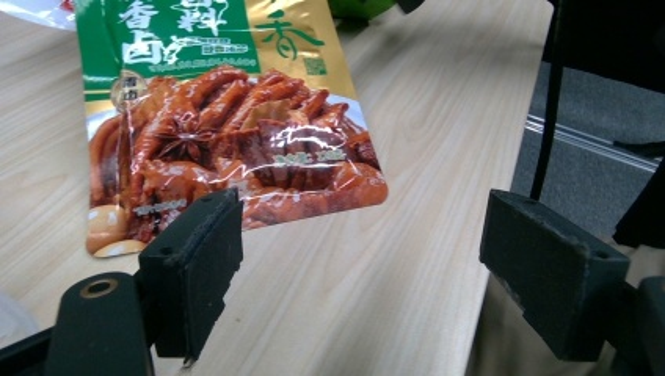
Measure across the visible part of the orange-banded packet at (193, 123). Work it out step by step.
Actual size ≈ 15.8 cm
Opposite edges: (87, 128), (363, 116)
Apparent size = √((363 − 87)² + (128 − 116)²) = 276 px
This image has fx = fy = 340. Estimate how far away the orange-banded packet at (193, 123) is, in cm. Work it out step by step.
Distance = focal length × actual size / apparent size = 340 × 15.8 / 276 = 19.5 cm
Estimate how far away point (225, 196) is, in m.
0.093
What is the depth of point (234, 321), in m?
0.152
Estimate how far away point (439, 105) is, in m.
0.258
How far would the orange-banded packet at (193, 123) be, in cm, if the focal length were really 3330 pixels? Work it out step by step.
Distance = focal length × actual size / apparent size = 3330 × 15.8 / 276 = 190.6 cm
